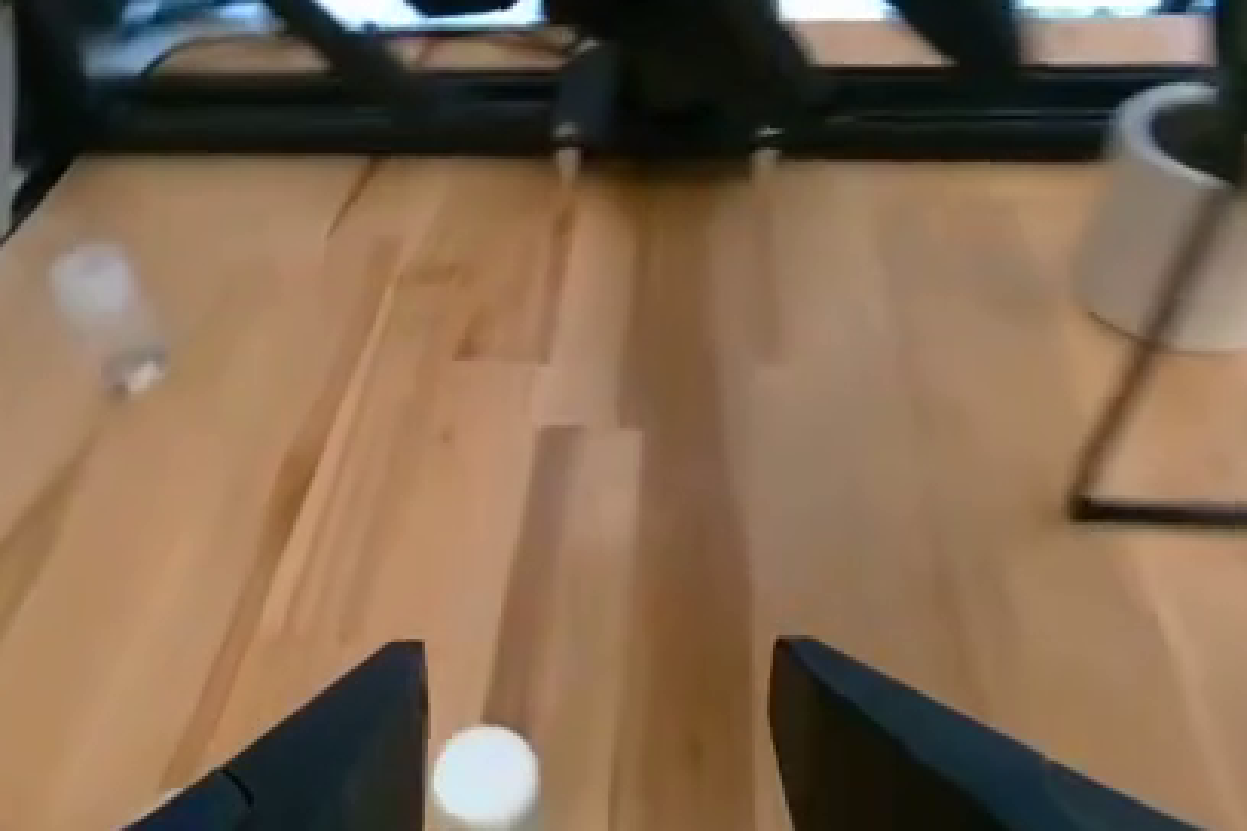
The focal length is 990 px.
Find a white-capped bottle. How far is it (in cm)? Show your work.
Position in the image: (96, 291)
Edge pixels: (77, 248), (141, 389)
Apparent span = sqrt((141 - 77)^2 + (389 - 248)^2) = 155 px
True span ≈ 6.6 cm
Depth = focal length * true span / apparent span = 990 * 6.6 / 155 = 42.2 cm
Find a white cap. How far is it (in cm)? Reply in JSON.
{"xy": [484, 768], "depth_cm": 24.6}
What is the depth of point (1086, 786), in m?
0.071
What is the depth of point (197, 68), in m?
0.635
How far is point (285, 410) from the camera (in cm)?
43.7
